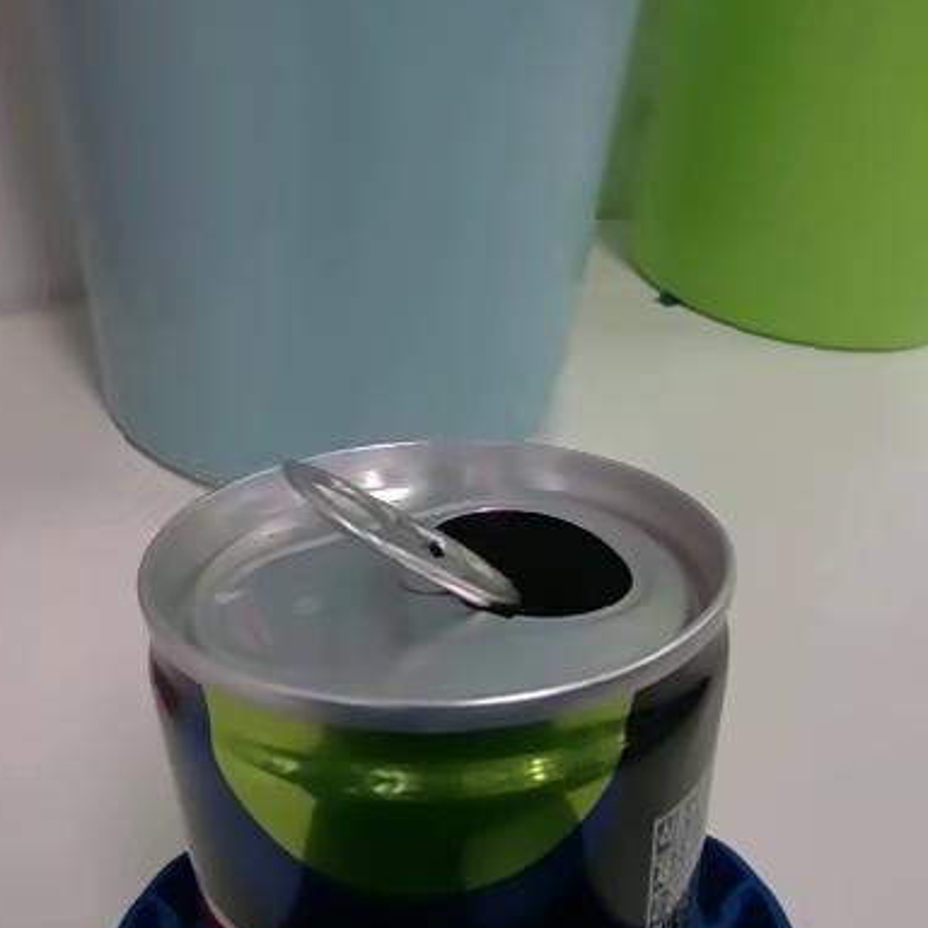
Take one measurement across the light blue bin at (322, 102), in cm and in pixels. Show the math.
Real size ~ 13.4 cm
Edges: (64, 117), (610, 117)
Size in pixels = 610 - 64 = 546 px
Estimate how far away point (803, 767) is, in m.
0.21
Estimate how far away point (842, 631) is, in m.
0.25
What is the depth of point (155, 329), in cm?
24.5
